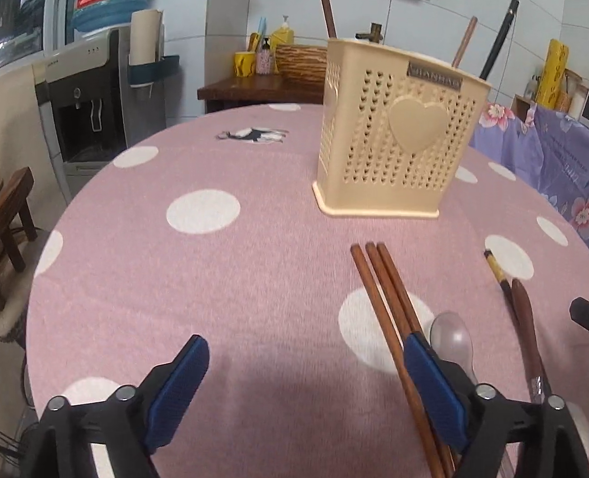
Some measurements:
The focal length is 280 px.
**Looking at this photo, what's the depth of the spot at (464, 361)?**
Maybe 13.8 centimeters.

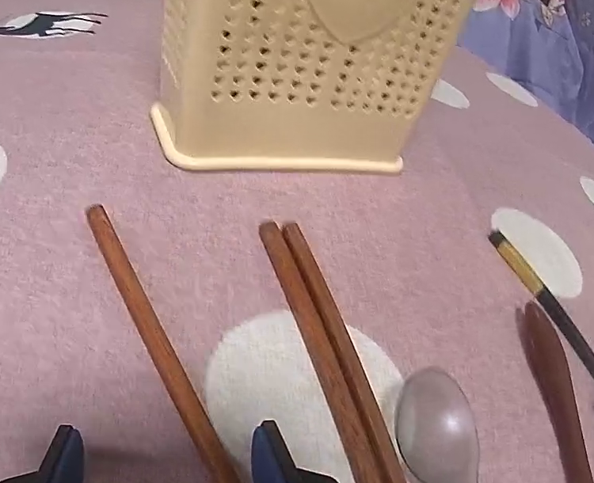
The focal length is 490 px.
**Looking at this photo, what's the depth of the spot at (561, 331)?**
Maybe 21.8 centimeters.

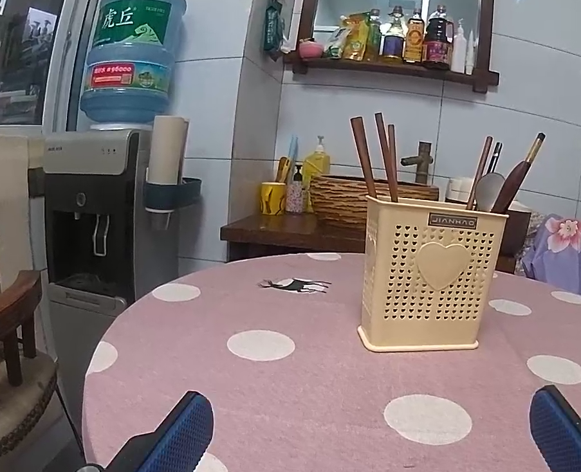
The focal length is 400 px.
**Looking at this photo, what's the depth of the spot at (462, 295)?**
Maybe 37.8 centimeters.

